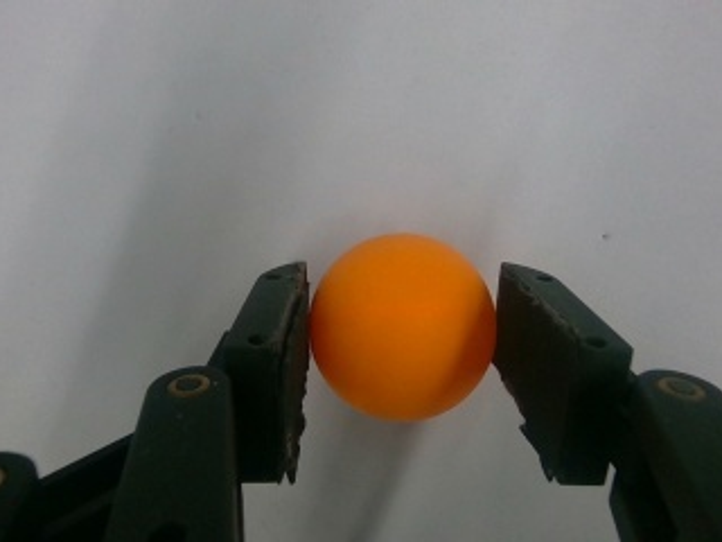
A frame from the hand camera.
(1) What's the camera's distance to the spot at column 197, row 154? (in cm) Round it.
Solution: 14 centimetres
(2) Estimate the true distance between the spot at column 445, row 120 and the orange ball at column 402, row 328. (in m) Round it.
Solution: 0.08 metres
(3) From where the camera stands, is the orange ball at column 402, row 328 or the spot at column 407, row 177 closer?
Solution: the orange ball at column 402, row 328
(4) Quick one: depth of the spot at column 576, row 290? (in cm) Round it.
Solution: 13 centimetres
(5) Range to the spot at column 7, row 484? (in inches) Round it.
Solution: 2 inches
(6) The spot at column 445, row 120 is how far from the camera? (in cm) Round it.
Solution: 14 centimetres
